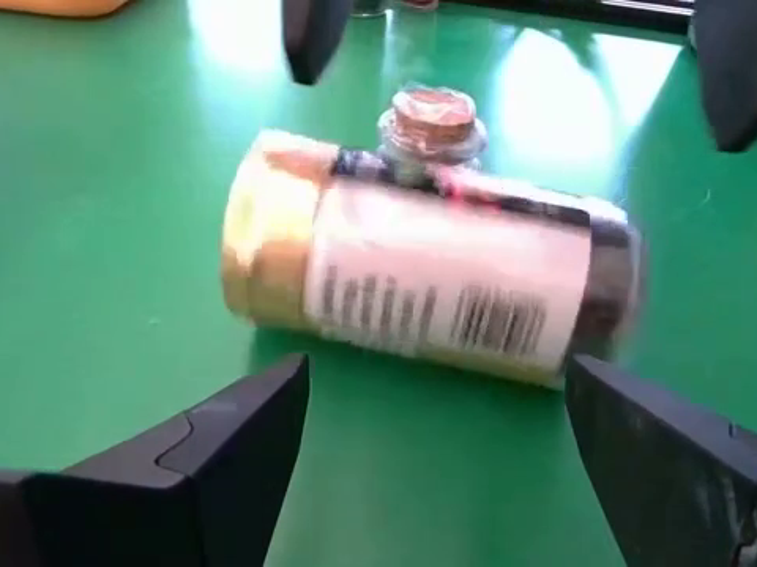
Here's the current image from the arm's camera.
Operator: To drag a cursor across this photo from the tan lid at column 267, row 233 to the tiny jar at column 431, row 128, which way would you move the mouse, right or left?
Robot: Right
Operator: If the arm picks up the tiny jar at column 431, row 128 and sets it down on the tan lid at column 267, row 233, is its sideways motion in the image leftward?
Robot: Yes
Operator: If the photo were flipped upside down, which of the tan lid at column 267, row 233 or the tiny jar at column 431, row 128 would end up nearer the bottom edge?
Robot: The tiny jar
